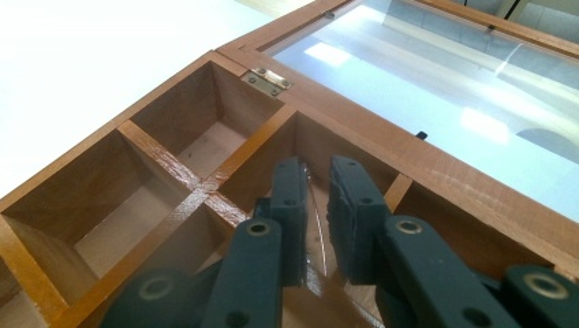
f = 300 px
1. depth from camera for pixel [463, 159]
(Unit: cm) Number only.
18.9
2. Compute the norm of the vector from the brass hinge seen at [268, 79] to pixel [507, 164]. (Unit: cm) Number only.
15.8
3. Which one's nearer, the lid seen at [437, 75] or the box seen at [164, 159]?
box
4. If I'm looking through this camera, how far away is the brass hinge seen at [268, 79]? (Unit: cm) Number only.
16.1
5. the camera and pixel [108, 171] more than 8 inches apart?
nope
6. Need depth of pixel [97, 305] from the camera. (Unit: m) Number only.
0.103
